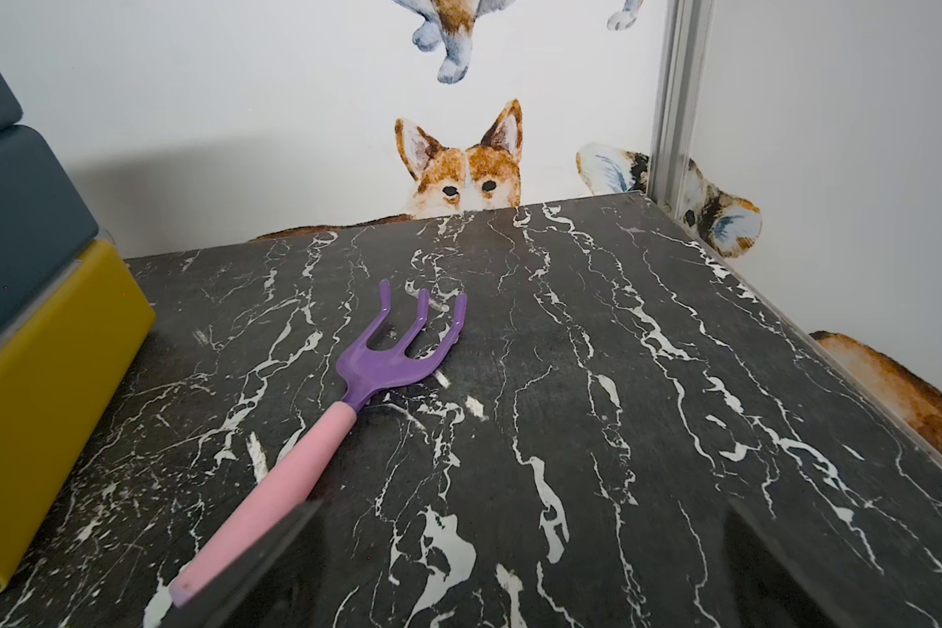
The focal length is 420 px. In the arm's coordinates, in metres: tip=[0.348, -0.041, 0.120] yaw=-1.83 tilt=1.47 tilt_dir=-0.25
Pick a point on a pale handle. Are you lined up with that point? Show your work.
Pale handle: at (287, 484)
Spot straight below the gripper: below the picture
Offset right in the picture ≈ -0.124 m
Offset up in the picture ≈ 0.070 m
Picture right, in the arm's axes = (cos(yaw), sin(yaw)) = (cos(-1.83), sin(-1.83)) = (-0.256, -0.967)
Picture up, in the arm's axes = (-sin(yaw), cos(yaw)) = (0.967, -0.256)
Move = offset right × picture right + offset up × picture up = -0.124 × (-0.256, -0.967) + 0.070 × (0.967, -0.256) = (0.099, 0.102) m
Goal = tip + move = (0.348, -0.041) + (0.099, 0.102) = (0.447, 0.061) m
Length of the move = √(0.099² + 0.102²) = 0.142 m
Lined up (within 0.02 m)? 0.142 ≥ 0.02, so no
